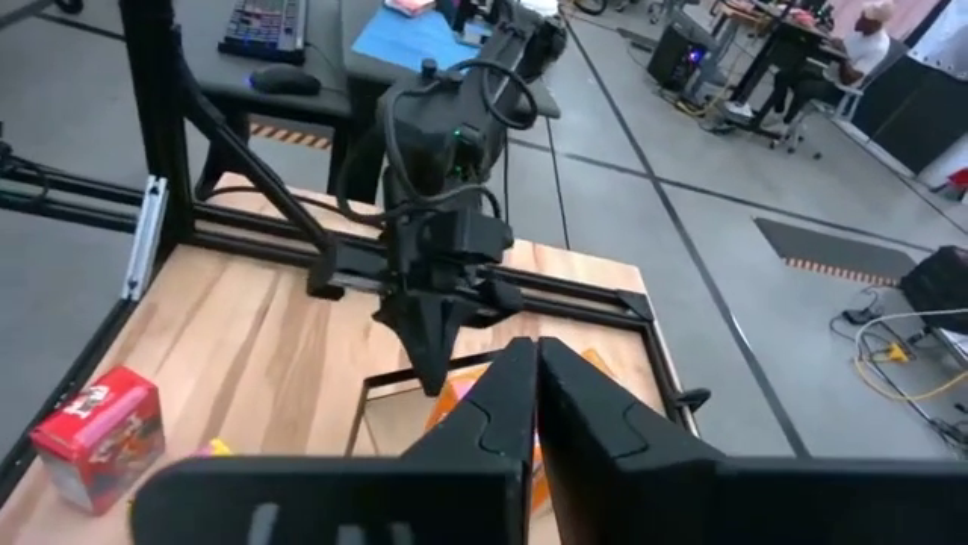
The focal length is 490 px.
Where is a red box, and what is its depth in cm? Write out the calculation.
Position in the image: (99, 439)
Endpoints: (54, 485), (154, 386)
Size in pixels = √((154 − 54)² + (485 − 386)²) = 141 px
Physical size ≈ 11.4 cm
Distance = focal length × physical size / size in pixels = 490 × 11.4 / 141 = 39.6 cm
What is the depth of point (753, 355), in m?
2.297
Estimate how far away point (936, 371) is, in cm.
263.4
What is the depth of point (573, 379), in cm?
8.2
